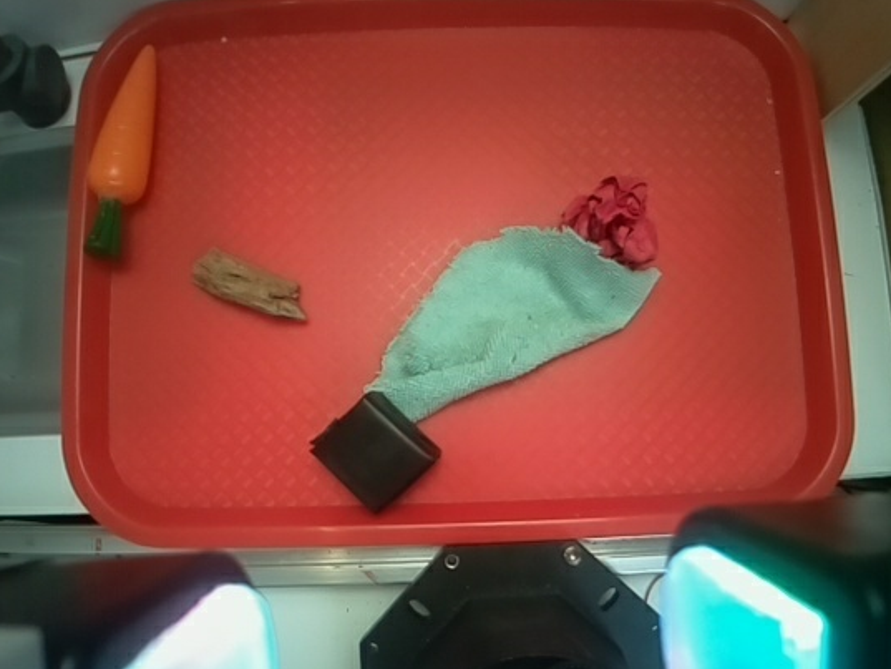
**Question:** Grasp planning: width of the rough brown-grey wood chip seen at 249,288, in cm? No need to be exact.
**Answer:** Roughly 2 cm.

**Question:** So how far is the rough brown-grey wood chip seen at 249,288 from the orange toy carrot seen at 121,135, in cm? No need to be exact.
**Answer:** Roughly 11 cm.

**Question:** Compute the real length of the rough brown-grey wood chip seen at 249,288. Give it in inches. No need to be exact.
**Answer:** Roughly 2 in.

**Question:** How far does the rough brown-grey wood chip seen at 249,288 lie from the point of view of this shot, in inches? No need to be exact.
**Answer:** Roughly 11 in.

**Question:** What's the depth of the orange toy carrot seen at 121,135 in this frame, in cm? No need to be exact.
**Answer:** Roughly 27 cm.

